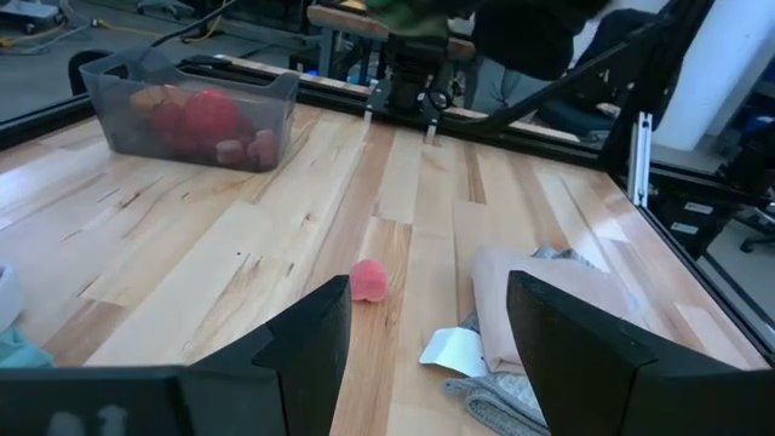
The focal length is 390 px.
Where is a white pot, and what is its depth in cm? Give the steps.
Pixel: (9, 280)
Edge pixels: (11, 268), (11, 323)
Size in pixels = 323 - 268 = 55 px
Real size ≈ 3.2 cm
Depth = focal length * real size / size in pixels = 390 * 3.2 / 55 = 22.7 cm
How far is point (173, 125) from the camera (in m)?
0.396
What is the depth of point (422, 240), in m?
0.390
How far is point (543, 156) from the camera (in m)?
0.670
